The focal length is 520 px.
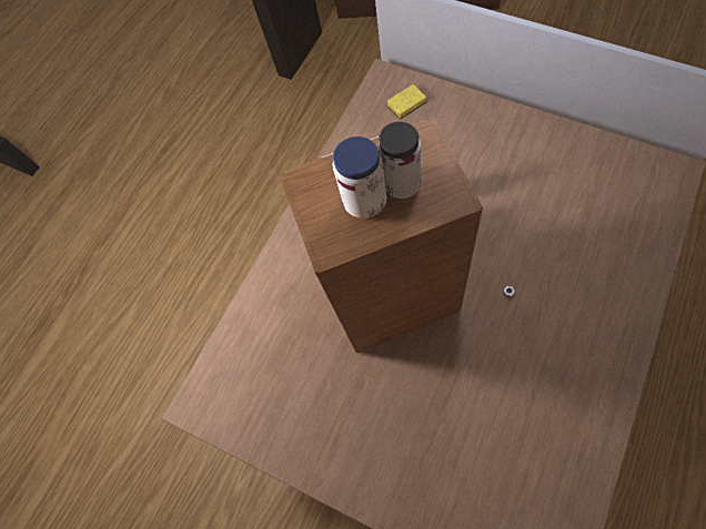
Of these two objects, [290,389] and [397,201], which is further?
[290,389]

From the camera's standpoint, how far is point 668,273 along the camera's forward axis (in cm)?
137.8

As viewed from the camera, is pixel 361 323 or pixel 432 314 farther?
pixel 432 314

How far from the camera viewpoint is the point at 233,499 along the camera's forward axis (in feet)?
6.34

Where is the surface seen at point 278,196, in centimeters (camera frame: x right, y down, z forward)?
(-33.7, -30.7, 241.2)

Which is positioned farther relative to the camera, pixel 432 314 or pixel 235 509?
pixel 235 509

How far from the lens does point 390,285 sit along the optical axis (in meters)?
1.05

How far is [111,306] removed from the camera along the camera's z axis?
2.30 metres

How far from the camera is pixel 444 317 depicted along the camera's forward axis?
55.35 inches

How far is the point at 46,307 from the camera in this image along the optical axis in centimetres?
233.5

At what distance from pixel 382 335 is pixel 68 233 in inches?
70.65

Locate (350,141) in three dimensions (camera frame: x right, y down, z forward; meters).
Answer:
(-0.003, -0.189, 0.805)

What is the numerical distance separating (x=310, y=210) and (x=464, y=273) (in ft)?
1.33

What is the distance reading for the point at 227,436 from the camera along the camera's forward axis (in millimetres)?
1365

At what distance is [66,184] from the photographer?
8.461 ft

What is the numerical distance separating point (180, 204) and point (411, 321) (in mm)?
1530

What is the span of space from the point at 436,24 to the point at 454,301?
2.930ft
